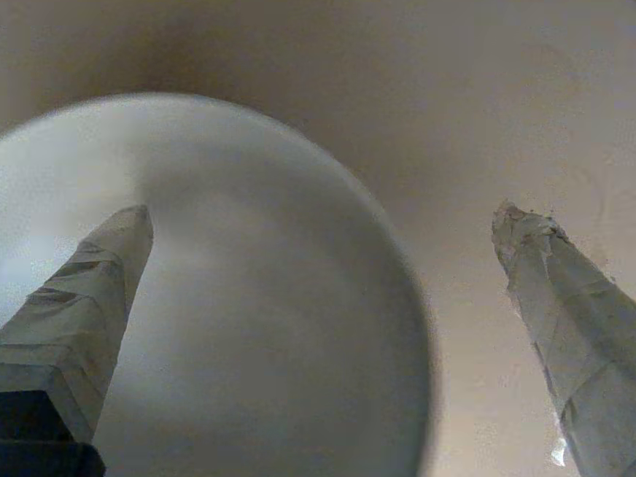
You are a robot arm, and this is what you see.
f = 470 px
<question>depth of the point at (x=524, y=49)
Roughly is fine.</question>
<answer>approx. 18 centimetres</answer>
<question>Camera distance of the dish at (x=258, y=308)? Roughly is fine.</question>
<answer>approx. 16 centimetres</answer>
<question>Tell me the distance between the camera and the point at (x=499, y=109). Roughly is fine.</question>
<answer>approx. 18 centimetres</answer>
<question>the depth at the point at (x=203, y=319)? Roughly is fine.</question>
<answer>approx. 16 centimetres</answer>
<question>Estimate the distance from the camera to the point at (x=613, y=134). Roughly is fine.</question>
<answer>approx. 18 centimetres</answer>
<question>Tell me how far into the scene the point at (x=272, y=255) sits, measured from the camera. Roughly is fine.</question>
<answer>approx. 16 centimetres</answer>
